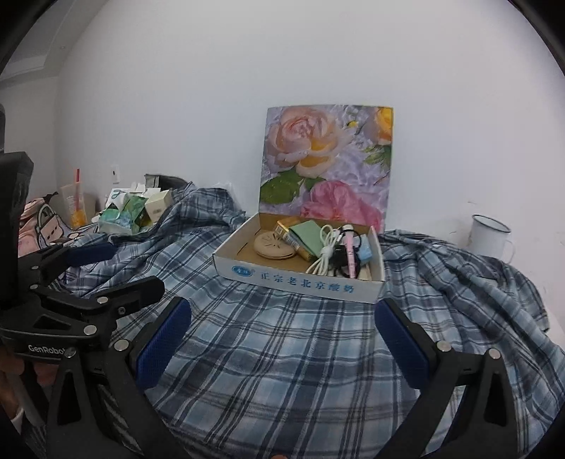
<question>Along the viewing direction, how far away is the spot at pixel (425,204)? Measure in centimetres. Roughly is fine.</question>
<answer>43 cm</answer>
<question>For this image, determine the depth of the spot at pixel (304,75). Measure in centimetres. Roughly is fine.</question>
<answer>41 cm</answer>
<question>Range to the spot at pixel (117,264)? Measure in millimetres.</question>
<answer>307 mm</answer>
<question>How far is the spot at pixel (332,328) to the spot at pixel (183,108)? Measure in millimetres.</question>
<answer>708 mm</answer>
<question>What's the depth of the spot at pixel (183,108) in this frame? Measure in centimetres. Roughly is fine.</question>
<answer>55 cm</answer>
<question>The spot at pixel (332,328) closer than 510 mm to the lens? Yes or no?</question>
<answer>yes</answer>
